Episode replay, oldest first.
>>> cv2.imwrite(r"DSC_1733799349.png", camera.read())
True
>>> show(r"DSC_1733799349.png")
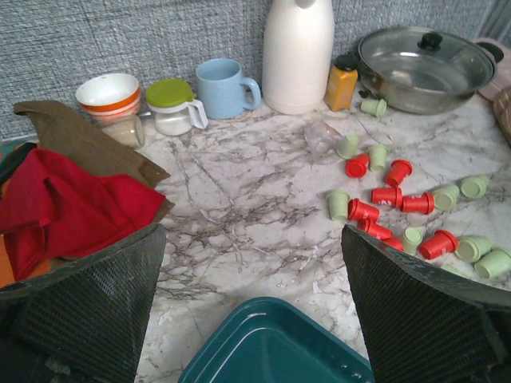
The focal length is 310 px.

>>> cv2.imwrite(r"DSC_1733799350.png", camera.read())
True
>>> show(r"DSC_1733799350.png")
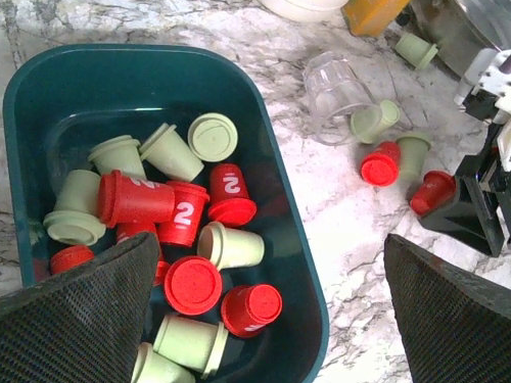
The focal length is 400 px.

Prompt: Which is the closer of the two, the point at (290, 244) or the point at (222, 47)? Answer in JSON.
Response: {"estimate": "point at (290, 244)"}

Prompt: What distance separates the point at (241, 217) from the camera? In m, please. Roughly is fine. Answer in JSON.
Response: {"estimate_m": 0.30}

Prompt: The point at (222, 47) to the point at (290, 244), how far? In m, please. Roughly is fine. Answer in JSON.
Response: {"estimate_m": 0.21}

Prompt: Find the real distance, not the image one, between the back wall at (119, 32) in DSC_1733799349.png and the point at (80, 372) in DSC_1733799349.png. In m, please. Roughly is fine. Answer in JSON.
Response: {"estimate_m": 0.62}

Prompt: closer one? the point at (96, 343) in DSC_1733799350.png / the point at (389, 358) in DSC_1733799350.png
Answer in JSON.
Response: {"estimate": "point at (96, 343) in DSC_1733799350.png"}

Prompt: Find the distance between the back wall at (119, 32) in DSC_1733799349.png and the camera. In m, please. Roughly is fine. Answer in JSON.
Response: {"estimate_m": 0.57}

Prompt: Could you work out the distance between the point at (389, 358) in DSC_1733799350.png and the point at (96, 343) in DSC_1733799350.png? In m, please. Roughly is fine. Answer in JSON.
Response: {"estimate_m": 0.30}

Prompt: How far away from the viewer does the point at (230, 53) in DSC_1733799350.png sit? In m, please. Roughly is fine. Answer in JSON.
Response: {"estimate_m": 0.39}

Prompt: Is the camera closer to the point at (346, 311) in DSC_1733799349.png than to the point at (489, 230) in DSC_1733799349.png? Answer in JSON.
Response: {"estimate": true}

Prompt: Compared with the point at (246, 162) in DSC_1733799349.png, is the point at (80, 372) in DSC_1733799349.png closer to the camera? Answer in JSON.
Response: {"estimate": true}

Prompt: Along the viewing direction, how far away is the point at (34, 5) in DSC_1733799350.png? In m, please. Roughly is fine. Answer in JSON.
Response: {"estimate_m": 0.33}

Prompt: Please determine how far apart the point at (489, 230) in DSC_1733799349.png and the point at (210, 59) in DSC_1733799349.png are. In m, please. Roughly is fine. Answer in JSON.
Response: {"estimate_m": 0.60}

